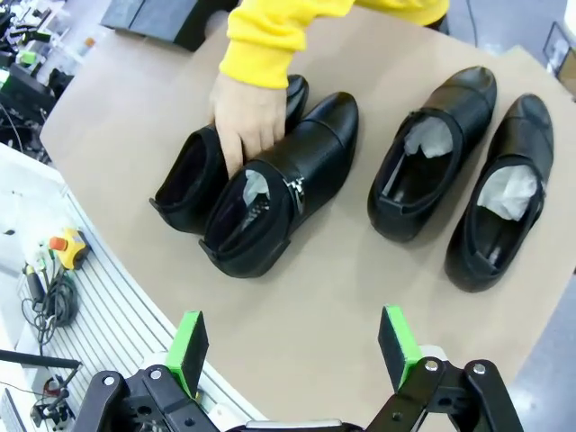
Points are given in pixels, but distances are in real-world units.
Q: how far between point (239,181) and point (539,186)
A: 308 mm
Q: please estimate depth for point (18,94)
A: 2037 mm
Q: Roughly how far is point (229,387) from point (18,94) in the actual scene?
A: 3120 mm
Q: How far apart are point (291,84) and point (471,338) in real space, point to point?
A: 399 mm
Q: Along the viewing direction, how far away is point (239,181)?
A: 347 mm
